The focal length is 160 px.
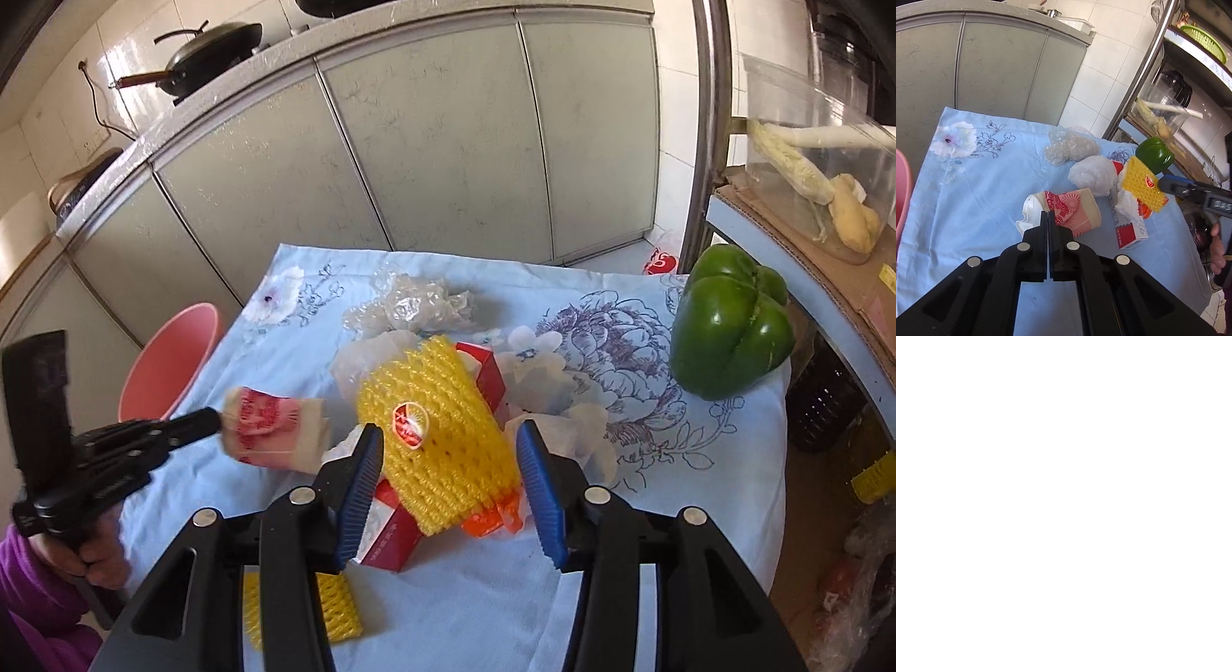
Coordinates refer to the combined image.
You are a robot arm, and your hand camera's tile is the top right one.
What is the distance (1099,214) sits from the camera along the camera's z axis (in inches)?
6.98

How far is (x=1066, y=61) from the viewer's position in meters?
0.769

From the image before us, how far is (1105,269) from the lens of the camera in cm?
6.7

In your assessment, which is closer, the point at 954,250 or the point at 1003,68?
the point at 954,250

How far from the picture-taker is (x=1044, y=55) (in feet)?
2.067

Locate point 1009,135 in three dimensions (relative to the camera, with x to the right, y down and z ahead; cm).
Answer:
(-9.0, -5.5, 25.4)

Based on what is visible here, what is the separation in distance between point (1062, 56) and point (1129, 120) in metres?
0.542

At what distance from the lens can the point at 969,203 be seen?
0.156 m

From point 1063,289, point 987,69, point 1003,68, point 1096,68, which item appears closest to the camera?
point 1063,289

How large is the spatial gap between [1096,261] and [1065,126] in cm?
116.9

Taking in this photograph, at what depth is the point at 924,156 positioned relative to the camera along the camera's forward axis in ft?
1.528

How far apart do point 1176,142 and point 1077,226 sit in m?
0.740

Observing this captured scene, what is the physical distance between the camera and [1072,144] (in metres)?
0.252

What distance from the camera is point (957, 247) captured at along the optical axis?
118 mm

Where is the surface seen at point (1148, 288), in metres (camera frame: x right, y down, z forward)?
(0.039, 0.051, 0.047)

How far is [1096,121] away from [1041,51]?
22.40 inches

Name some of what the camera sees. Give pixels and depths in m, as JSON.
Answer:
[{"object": "crushed paper cup", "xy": [1070, 211], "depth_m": 0.161}]
